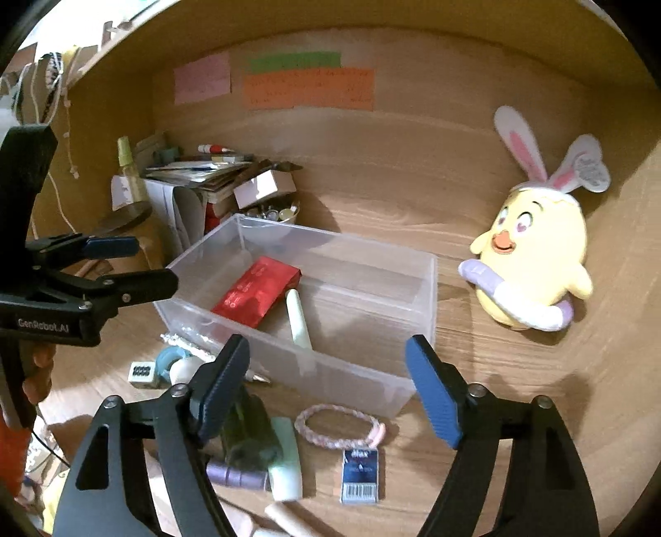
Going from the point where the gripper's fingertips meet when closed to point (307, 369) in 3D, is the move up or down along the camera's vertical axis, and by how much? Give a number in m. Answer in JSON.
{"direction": "down", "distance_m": 0.034}

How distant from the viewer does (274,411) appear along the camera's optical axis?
19.7cm

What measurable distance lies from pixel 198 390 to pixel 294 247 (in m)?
0.26

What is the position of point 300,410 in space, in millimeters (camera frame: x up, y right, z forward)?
(-119, -22, 200)

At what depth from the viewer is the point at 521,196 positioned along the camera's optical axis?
0.715 ft

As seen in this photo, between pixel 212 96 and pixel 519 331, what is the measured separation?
1.995 feet

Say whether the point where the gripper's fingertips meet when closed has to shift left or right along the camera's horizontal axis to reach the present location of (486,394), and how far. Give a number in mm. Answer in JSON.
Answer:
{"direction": "right", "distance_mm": 53}

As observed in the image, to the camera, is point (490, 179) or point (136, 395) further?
point (490, 179)

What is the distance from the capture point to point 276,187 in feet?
1.11

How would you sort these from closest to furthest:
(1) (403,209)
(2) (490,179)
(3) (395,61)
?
(3) (395,61)
(2) (490,179)
(1) (403,209)

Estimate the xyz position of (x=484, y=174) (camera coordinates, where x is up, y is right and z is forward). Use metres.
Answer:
(0.142, 0.225, 0.290)

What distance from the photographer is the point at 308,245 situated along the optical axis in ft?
1.01

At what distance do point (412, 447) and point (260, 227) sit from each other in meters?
0.30

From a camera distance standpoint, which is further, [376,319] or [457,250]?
[457,250]

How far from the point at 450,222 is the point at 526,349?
0.22 metres

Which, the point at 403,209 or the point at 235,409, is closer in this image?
the point at 235,409

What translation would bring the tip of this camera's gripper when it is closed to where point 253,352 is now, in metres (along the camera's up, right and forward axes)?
(-0.027, -0.059, 0.065)

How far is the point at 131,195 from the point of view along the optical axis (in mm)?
287

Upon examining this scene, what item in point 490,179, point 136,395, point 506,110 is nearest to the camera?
point 136,395

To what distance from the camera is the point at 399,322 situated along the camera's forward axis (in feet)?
0.92

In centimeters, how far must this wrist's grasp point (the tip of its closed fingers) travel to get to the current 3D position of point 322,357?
3.8

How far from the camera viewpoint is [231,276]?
1.071 ft

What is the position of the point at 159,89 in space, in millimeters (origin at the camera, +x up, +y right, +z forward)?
(390, -352, 345)

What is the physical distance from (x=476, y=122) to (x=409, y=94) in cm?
9.9

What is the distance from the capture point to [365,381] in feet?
0.52

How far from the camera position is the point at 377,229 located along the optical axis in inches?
15.88

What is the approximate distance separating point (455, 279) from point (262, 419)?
31.6 cm
